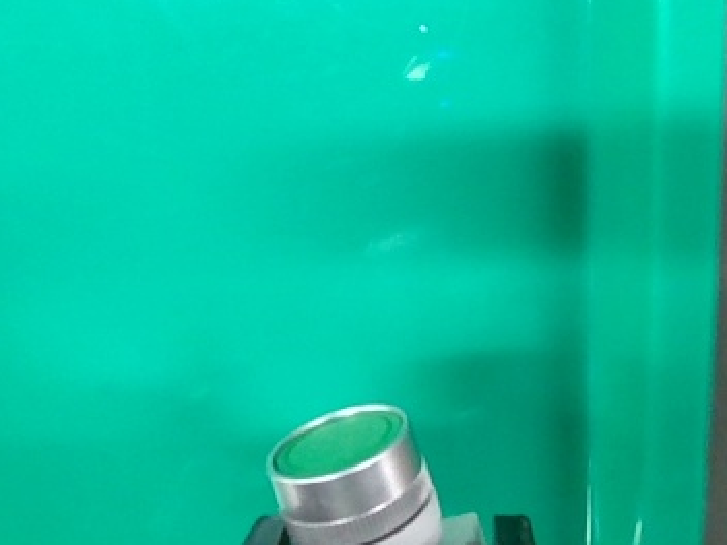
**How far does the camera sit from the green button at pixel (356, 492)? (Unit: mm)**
roughly 135 mm

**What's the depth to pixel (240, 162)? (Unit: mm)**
roughly 204 mm

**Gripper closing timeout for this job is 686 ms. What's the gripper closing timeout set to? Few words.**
686 ms

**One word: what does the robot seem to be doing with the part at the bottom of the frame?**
Grasping

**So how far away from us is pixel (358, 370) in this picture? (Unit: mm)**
roughly 215 mm

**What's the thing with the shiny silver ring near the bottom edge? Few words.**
Green push button

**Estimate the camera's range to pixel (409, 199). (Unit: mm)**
roughly 200 mm

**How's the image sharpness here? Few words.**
Slightly soft, a bit blurry

